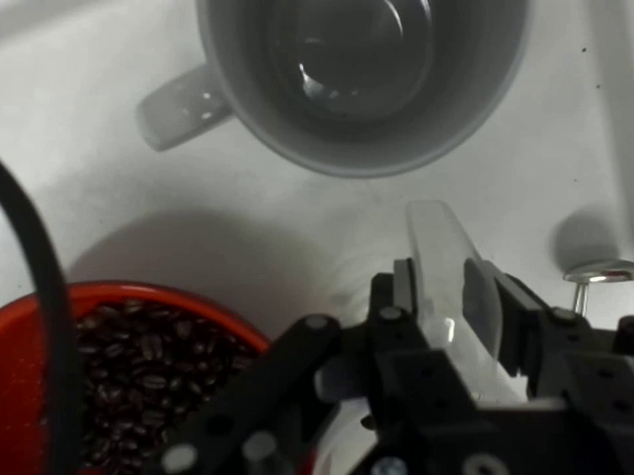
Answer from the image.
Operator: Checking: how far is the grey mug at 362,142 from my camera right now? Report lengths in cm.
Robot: 15.4 centimetres.
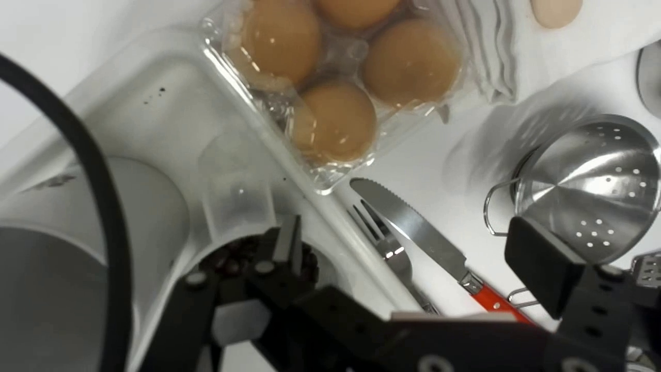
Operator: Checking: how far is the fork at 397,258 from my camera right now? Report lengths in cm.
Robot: 25.5 centimetres.
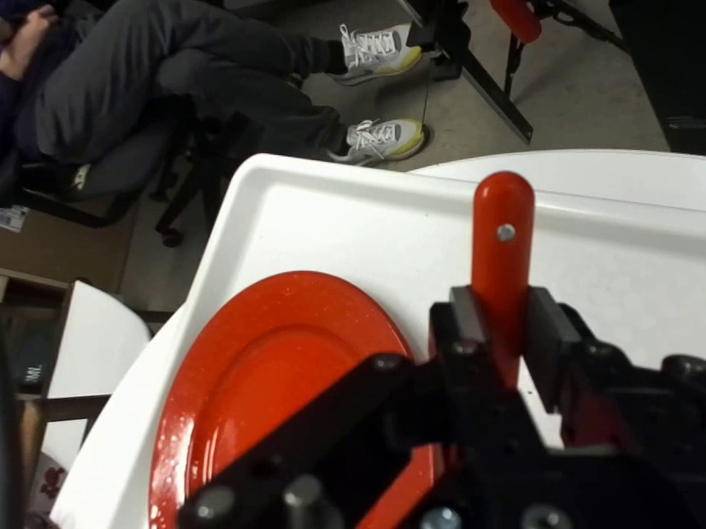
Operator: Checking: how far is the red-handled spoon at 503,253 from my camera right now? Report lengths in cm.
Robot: 14.8 centimetres.
